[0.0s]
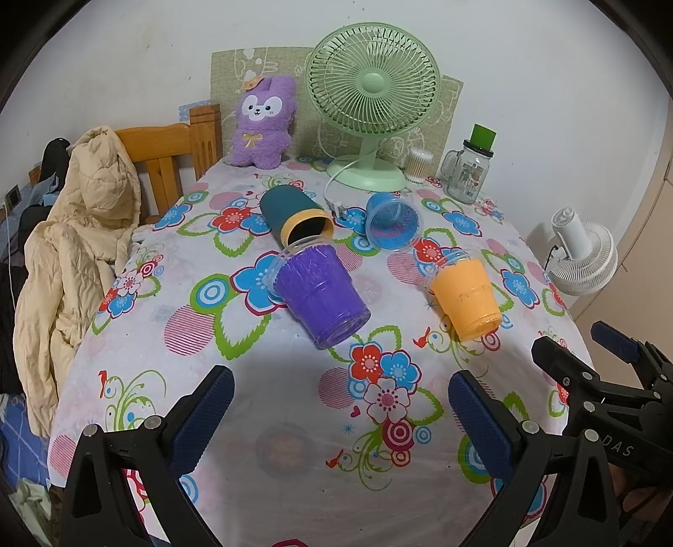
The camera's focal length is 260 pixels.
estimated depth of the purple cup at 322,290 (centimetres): 20.6
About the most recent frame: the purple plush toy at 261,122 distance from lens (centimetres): 42.5
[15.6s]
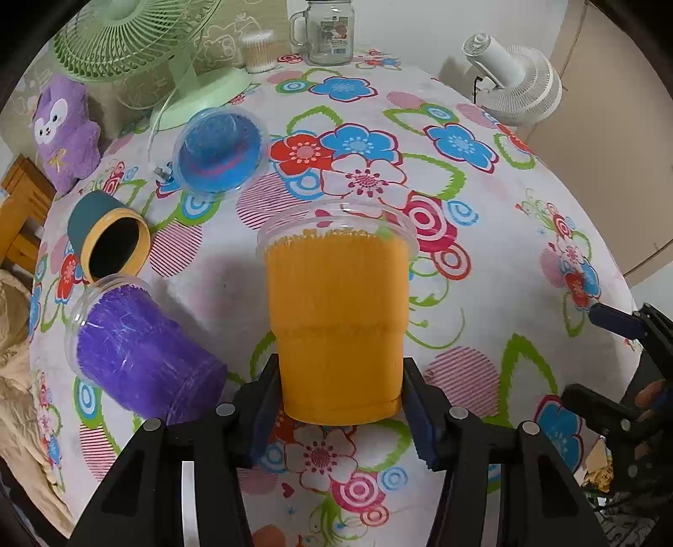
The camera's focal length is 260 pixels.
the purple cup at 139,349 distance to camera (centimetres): 9.0
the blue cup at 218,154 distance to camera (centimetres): 20.2
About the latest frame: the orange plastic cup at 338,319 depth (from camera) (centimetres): 8.8
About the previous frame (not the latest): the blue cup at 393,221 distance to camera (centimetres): 38.1
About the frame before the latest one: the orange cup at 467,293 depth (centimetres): 23.4
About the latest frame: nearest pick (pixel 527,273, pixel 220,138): pixel 527,273
